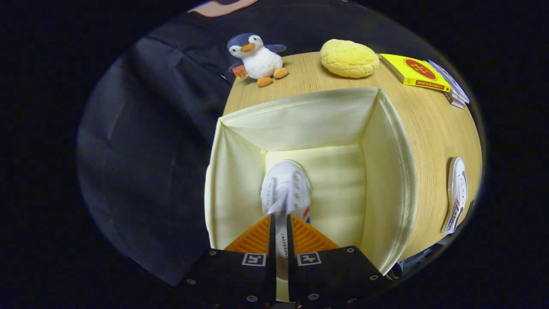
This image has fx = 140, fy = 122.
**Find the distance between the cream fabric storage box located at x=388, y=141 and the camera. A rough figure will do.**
12cm

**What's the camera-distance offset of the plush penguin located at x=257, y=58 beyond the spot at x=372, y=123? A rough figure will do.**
13cm

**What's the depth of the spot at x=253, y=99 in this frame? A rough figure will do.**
39cm

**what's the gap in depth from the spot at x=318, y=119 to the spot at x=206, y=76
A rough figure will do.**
37cm

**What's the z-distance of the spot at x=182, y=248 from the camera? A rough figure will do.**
45cm

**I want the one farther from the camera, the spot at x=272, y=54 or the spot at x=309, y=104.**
the spot at x=272, y=54

